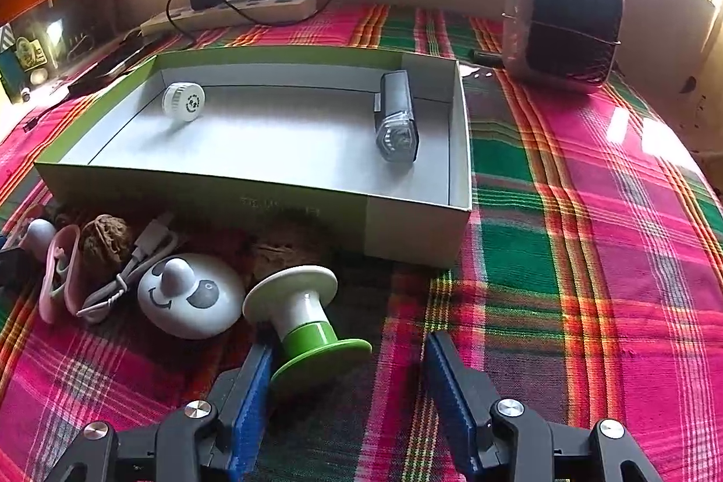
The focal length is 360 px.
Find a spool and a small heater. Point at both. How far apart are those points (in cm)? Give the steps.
Spool: pixel (292, 299), depth ≈ 11.0 cm
Small heater: pixel (563, 15), depth ≈ 20.9 cm
Difference in the image plane ≈ 28.5 cm
Depth difference = 20.9 - 11.0 = 9.9 cm
Total distance = √(difference in the image plane² + depth difference²) = √(28.5² + 9.9²) = 30.2 cm
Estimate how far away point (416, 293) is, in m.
0.14
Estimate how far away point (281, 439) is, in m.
0.11
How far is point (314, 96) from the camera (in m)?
0.23
